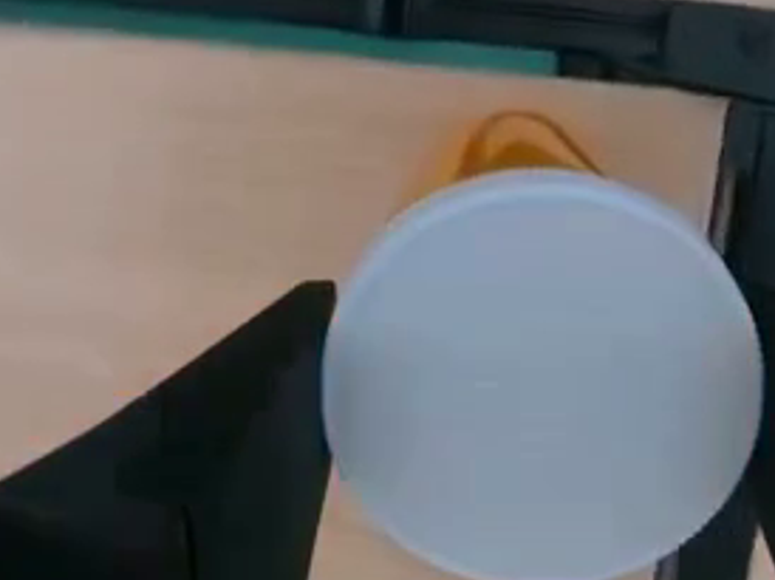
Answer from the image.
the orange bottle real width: 45 mm
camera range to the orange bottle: 90 mm
